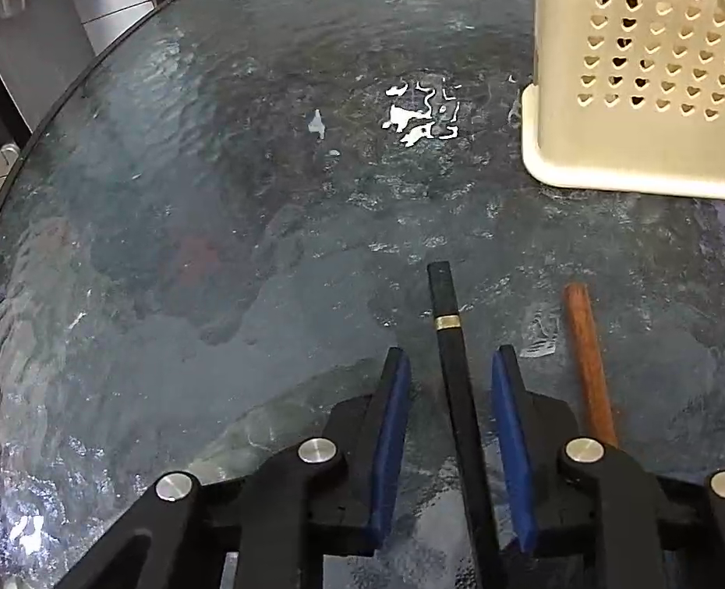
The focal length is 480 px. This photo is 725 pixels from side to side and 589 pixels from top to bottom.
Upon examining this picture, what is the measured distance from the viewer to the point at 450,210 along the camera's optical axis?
16.3 cm

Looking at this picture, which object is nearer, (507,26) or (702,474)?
(702,474)

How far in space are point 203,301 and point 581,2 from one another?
15.1cm

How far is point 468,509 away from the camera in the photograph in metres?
0.113

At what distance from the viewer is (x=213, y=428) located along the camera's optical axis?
0.452 ft

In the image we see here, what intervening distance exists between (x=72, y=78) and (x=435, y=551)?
917 mm

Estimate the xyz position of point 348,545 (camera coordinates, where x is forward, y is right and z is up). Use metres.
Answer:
(0.070, -0.004, -0.040)

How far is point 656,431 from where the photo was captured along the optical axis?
11.1cm

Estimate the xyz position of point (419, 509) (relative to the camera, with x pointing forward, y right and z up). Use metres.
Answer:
(0.116, 0.013, -0.056)

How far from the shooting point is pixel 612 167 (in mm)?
148

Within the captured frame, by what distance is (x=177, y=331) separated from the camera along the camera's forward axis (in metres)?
0.158

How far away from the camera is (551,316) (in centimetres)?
13.6

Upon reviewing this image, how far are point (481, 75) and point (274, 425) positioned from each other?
0.175 m

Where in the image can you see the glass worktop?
(222,221)

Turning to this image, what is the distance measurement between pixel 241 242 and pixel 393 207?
0.189 ft

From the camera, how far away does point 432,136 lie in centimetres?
18.5

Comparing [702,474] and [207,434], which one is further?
[207,434]

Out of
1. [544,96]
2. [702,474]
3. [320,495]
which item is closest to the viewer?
[320,495]
